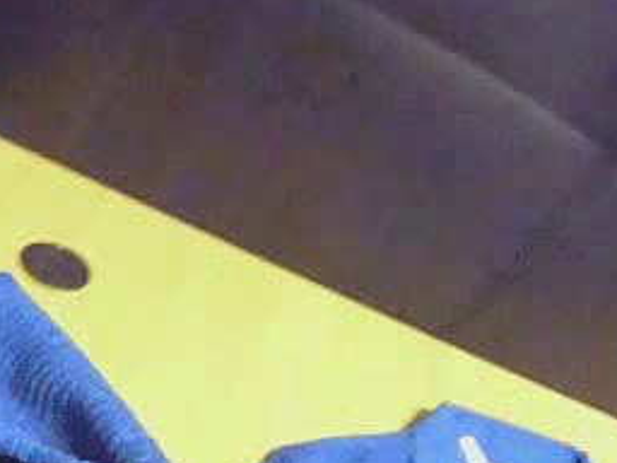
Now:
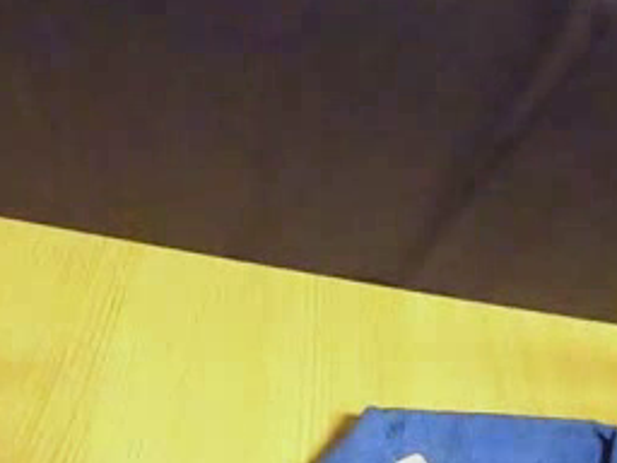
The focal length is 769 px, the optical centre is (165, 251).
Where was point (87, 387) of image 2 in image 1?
[247, 350]
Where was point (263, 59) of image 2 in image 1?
[430, 163]
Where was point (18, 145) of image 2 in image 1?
[240, 176]
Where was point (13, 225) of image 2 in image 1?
[191, 233]
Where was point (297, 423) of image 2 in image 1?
[377, 402]
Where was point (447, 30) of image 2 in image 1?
[538, 172]
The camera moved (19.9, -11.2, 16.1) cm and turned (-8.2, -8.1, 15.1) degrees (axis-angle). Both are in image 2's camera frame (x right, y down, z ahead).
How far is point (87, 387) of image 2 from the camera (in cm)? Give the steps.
Match in image 1: (247, 350)
Lens distortion: too large to triangulate
Depth by eye: about 42.0 cm
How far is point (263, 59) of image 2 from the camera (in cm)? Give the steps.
Match in image 1: (430, 163)
Lens distortion: too large to triangulate
Depth by eye: about 36.0 cm
